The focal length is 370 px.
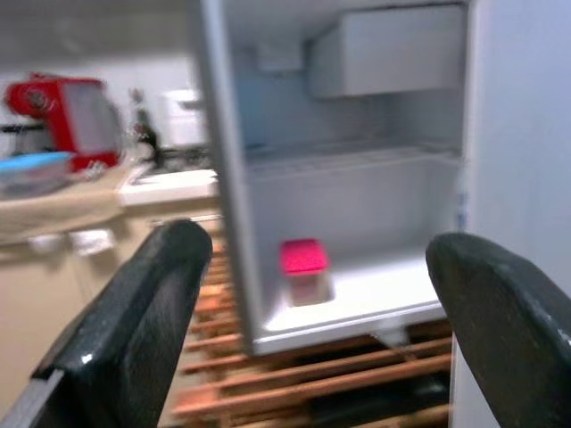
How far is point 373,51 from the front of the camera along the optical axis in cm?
46.7

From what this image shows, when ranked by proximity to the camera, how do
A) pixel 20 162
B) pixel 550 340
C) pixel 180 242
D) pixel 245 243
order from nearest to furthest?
pixel 550 340 < pixel 180 242 < pixel 245 243 < pixel 20 162

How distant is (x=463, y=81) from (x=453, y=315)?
1.579ft

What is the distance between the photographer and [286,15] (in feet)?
1.475

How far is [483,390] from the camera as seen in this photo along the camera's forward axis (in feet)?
0.265

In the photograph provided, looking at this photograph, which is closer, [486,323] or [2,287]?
[486,323]

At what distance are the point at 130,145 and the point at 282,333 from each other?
3.145 feet

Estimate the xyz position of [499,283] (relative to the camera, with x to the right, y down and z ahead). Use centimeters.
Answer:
(4.2, 1.4, 7.2)

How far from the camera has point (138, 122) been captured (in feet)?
3.794

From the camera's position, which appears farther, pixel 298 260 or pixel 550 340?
pixel 298 260

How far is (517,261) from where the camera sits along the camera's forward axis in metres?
0.074

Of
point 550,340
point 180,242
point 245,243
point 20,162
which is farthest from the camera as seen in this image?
point 20,162

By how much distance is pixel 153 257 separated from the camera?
0.076 meters

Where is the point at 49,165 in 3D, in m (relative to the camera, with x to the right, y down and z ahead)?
(-0.557, -0.112, 0.839)

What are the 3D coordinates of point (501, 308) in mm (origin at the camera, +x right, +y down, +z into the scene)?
(42, 19, 71)

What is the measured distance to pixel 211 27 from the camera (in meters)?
0.349

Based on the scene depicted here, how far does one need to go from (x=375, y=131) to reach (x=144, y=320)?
2.397ft

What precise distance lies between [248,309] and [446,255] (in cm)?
37.6

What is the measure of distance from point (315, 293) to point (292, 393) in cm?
13.6

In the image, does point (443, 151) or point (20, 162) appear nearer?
point (443, 151)

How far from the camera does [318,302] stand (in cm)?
51.6

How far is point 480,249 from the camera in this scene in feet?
0.272

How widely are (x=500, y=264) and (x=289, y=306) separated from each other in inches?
18.02
